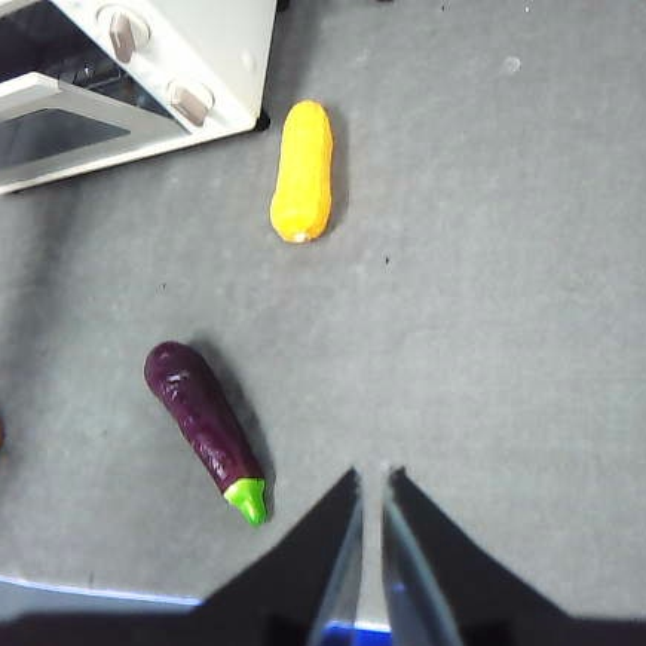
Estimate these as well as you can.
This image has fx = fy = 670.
### Current distance from fingertips to the purple eggplant? Round it.
15 in

### The yellow corn-like cob sideways from the fingers: how far? Round it.
Left 2 in

### Along the gripper's forward direction, how far do the fingertips have left to the yellow corn-like cob? Round it.
17 in

### Check the wrist cam and decide if the hand goes up or down to aim at the yellow corn-like cob.
Up

